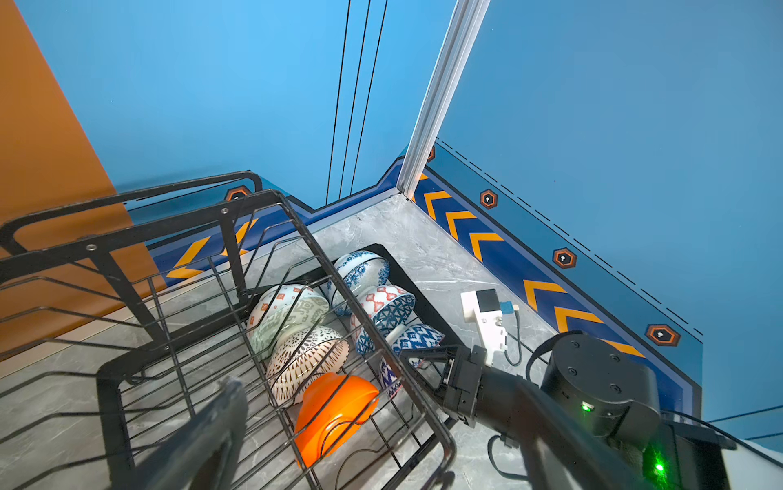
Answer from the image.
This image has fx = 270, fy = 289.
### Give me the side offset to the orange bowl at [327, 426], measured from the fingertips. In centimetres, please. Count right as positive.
-5.8

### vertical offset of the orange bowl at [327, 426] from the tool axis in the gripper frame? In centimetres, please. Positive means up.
-22.3

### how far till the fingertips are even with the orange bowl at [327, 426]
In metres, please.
0.126

